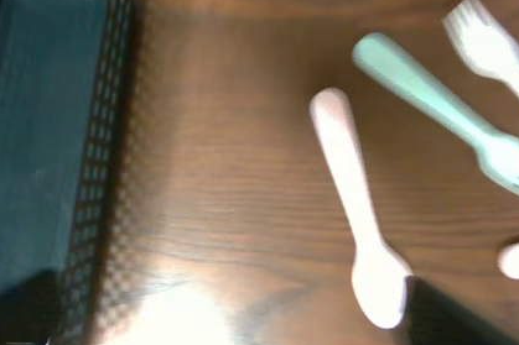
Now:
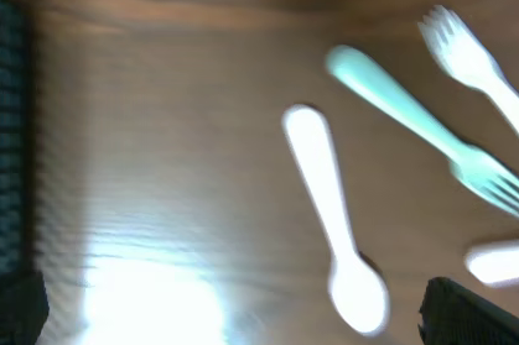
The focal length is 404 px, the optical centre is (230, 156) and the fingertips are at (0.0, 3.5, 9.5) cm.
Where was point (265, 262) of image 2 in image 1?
[286, 248]
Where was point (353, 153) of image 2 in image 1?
[377, 139]
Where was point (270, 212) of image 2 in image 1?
[293, 195]
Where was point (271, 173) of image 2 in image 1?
[296, 156]
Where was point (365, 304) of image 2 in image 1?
[388, 296]
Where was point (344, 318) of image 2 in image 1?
[364, 311]
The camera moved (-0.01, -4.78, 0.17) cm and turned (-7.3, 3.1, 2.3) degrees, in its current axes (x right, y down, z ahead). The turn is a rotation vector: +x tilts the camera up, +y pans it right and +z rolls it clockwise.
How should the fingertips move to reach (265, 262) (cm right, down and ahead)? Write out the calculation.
Match in image 1: (286, 248)
Lens distortion: small
With the camera's turn undone = (286, 248) rotated by (7.3, -3.1, -2.3) degrees = (265, 193)
Parallax in y = 193 − 262 = -69 px
Pixels from centre = 193 − 156 = 37 px
Depth = (focal length × move down − pixels from centre × move ahead) / parallax = (404 × (-4.78) − 37 × 0.17) / (-69) = (-1931.12 − 6.29) / (-69) = -1937.41 / (-69) = 28.1 cm
Right of the camera = (x − centre x) × depth / focal length = (265 − 230) × 28.1 / 404 = 2.4 cm
Down from the camera = (y − centre y) × depth / focal length = (262 − 156) × 28.1 / 404 = 7.4 cm
Offset = (right, down, depth) − fingertips = (2.4, 7.4, 28.1) − (0.0, 3.5, 9.5) = (2.4, 3.9, 18.6) cm
Is that point where the fingertips would close? no
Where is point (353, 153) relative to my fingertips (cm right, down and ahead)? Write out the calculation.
Match in image 1: (377, 139)
Lens distortion: small
With the camera's turn undone = (377, 139) rotated by (7.3, -3.1, -2.3) degrees = (353, 82)
Parallax in y = 82 − 153 = -71 px
Pixels from centre = 82 − 156 = -74 px
Depth = (focal length × move down − pixels from centre × move ahead) / parallax = (404 × (-4.78) − (-74) × 0.17) / (-71) = (-1931.12 − (-12.58)) / (-71) = -1918.54 / (-71) = 27.0 cm
Right of the camera = (x − centre x) × depth / focal length = (353 − 230) × 27.0 / 404 = 8.2 cm
Down from the camera = (y − centre y) × depth / focal length = (153 − 156) × 27.0 / 404 = -0.2 cm
Offset = (right, down, depth) − fingertips = (8.2, -0.2, 27.0) − (0.0, 3.5, 9.5) = (8.2, -3.7, 17.5) cm
Is that point where the fingertips would close? no
